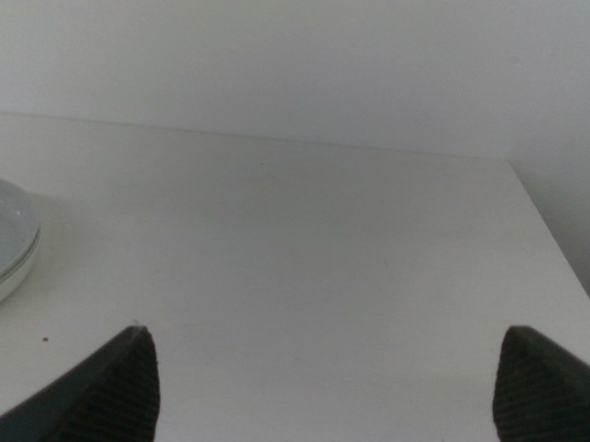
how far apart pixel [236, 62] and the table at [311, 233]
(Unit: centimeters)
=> 23.0 cm
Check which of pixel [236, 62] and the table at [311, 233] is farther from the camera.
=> pixel [236, 62]
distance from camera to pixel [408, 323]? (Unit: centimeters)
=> 37.2 cm
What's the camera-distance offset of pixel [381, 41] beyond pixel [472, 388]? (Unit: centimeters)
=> 23.5 cm
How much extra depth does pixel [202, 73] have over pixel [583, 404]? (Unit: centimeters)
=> 51.0 cm
